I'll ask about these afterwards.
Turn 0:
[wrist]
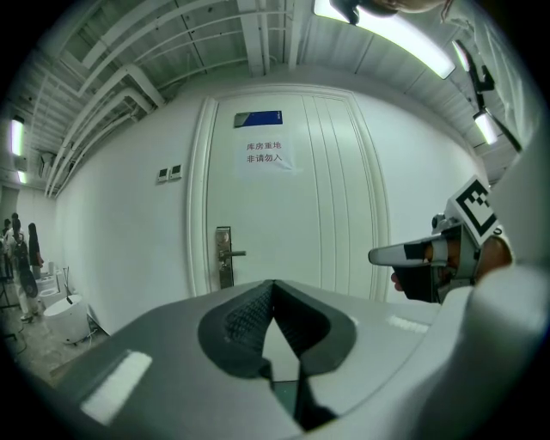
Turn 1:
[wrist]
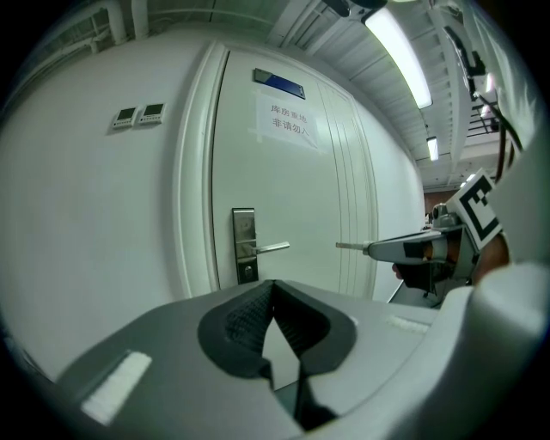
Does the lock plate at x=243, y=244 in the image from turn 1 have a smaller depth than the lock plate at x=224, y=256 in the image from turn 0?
yep
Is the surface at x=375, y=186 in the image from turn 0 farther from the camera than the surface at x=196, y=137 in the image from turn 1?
yep
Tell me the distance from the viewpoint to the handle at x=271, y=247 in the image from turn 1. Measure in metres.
0.357 meters
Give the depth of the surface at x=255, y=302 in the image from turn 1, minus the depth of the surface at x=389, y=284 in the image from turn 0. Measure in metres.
-0.461 meters
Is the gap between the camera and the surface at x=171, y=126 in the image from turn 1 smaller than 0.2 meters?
nope
